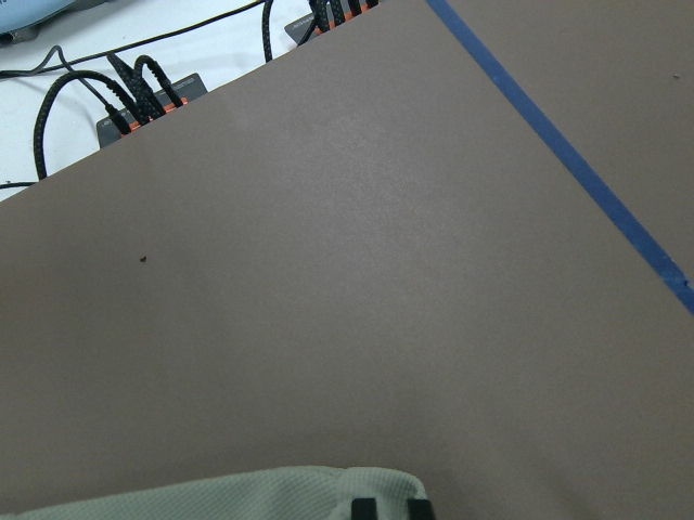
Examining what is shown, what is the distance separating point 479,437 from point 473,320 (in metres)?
0.051

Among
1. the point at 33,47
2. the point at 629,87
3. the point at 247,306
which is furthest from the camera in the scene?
the point at 33,47

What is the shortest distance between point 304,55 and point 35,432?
245 millimetres

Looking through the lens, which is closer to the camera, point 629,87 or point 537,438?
point 537,438

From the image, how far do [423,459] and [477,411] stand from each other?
3.1 cm

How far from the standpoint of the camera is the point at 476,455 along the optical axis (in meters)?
0.210

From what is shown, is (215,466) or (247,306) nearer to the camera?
(215,466)

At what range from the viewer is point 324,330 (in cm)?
23.6

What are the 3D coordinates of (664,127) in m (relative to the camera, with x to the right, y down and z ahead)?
(0.161, -0.067, 0.255)

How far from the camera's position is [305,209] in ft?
0.859

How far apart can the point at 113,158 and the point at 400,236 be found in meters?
0.172

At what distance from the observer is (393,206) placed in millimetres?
257

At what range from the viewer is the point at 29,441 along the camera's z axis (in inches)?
9.19

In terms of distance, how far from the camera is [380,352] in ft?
0.754

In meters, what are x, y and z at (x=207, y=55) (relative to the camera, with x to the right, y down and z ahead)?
(-0.124, -0.179, 0.442)

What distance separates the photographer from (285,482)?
201 mm

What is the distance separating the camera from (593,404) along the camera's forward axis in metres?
0.212

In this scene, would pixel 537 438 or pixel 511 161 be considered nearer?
pixel 537 438

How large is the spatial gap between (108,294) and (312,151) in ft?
0.427

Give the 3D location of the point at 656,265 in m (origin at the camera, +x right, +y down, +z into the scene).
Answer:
(0.142, 0.004, 0.230)

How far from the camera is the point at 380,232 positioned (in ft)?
0.827

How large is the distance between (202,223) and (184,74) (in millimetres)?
233

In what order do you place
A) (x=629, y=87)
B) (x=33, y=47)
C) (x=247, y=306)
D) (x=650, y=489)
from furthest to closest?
(x=33, y=47) > (x=629, y=87) > (x=247, y=306) > (x=650, y=489)
